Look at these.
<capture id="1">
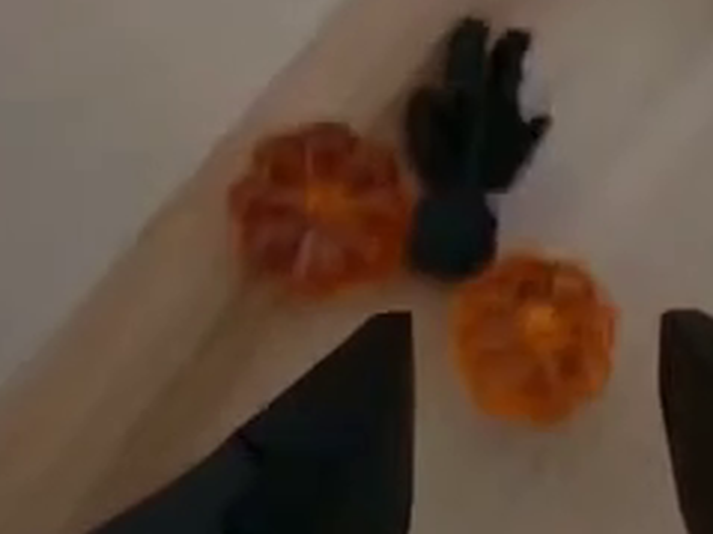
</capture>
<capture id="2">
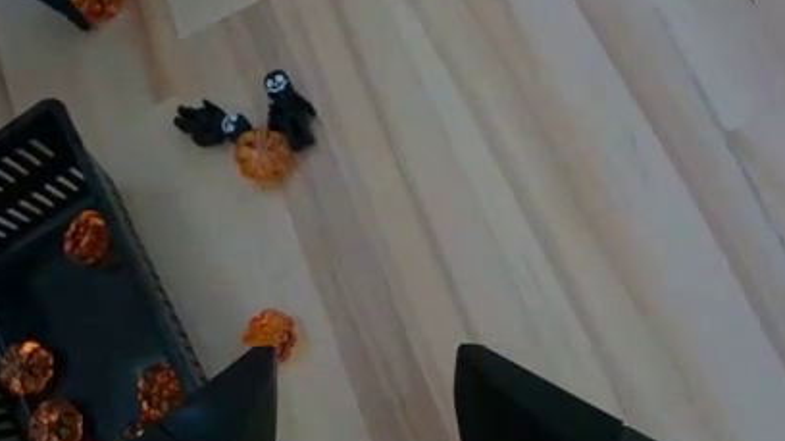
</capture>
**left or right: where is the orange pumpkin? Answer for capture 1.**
Right.

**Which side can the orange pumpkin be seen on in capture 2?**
Left.

